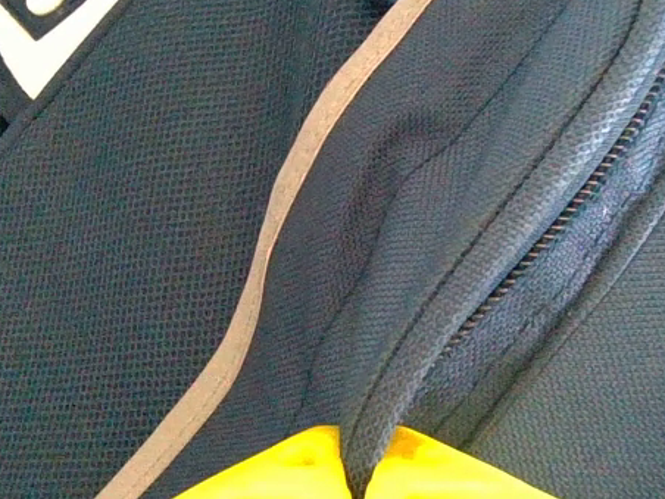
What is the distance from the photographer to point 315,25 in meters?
0.130

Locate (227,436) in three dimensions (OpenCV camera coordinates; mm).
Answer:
(-22, 39, 121)

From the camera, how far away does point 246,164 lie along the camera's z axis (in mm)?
140

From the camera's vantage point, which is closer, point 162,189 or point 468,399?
point 468,399

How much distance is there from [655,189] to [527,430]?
4.3cm

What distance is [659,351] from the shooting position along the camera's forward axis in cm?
9.1

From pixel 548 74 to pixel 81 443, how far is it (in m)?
0.129

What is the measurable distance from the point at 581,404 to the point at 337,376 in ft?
0.128

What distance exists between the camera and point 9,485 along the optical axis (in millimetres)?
142

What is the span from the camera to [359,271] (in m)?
0.101

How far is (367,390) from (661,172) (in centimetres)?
6.0

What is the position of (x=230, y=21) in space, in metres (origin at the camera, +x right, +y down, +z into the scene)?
(-0.028, -0.062, 0.158)

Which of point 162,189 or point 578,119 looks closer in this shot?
point 578,119

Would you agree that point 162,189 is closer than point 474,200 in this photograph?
No

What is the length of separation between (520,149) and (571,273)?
0.022 m

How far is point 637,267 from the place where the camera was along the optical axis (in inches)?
3.70

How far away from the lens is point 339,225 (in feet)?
0.353

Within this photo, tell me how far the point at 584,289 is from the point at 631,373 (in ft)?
0.051

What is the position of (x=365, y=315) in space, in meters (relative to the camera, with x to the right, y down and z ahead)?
(0.005, 0.010, 0.088)

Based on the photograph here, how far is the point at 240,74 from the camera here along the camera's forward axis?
0.481 feet

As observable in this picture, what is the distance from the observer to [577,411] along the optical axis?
0.089m
